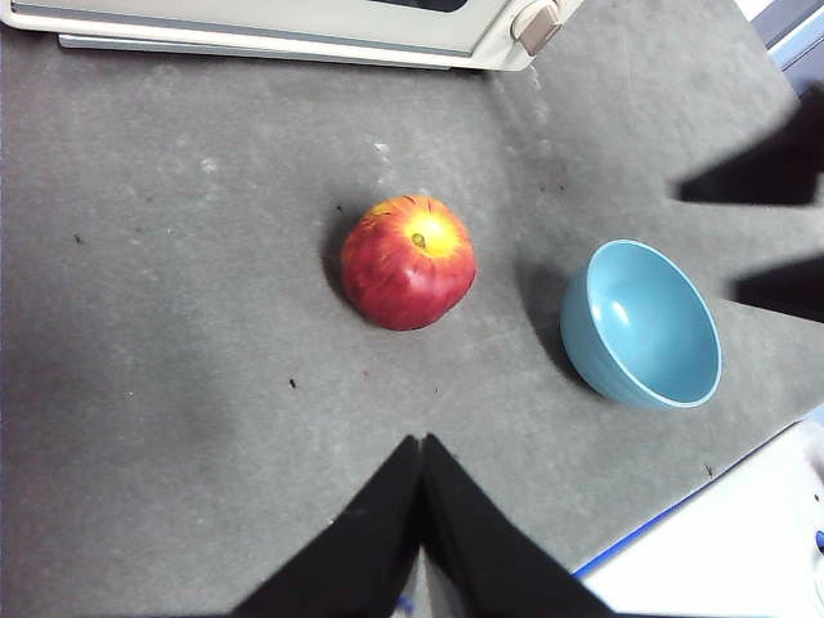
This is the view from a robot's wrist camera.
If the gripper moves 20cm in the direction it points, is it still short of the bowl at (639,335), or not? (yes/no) Yes.
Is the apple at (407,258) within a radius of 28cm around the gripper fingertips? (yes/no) Yes.
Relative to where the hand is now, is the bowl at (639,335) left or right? Right.
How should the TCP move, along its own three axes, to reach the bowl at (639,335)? Right 16.8cm; down 10.8cm; forward 31.6cm.
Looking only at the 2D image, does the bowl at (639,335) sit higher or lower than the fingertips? Higher.
